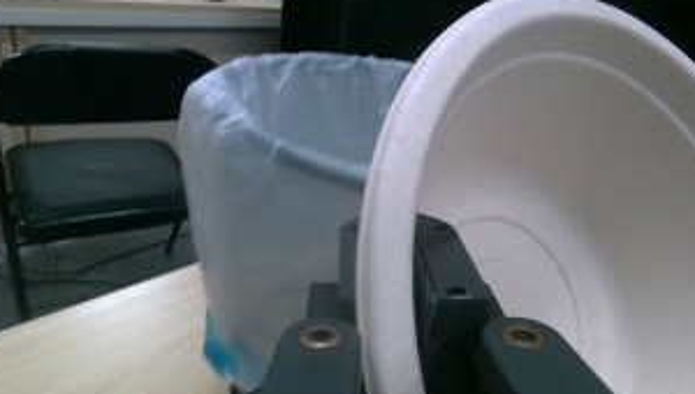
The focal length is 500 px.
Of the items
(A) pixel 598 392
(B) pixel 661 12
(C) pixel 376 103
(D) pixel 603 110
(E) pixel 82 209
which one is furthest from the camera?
(B) pixel 661 12

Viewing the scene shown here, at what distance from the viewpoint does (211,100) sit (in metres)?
0.23

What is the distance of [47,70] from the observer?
86.6cm

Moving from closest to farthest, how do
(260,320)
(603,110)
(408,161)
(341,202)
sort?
(408,161) → (603,110) → (341,202) → (260,320)

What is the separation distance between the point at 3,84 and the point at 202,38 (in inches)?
35.84

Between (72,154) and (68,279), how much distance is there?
1.398 ft

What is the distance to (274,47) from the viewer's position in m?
1.94

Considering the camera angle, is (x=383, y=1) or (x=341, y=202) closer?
(x=341, y=202)

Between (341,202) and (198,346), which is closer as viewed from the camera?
(341,202)

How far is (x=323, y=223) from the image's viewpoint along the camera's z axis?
0.673ft

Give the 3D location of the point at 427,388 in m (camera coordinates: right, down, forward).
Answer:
(0.013, 0.031, 0.079)

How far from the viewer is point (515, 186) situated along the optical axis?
0.588ft

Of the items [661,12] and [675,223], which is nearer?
[675,223]

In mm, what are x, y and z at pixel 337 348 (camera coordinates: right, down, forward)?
(-1, 21, 69)

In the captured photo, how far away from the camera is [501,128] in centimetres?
16.8

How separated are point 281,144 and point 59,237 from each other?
3.354ft

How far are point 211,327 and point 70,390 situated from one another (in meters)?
0.19

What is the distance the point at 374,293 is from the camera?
0.260ft

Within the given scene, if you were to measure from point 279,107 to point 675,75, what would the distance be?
0.24 m

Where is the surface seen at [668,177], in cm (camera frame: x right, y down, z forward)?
(11.4, -0.7, 18.0)

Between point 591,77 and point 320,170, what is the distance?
10.0 centimetres

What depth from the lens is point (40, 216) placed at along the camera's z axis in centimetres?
101.5

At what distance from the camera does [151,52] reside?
92.8 centimetres
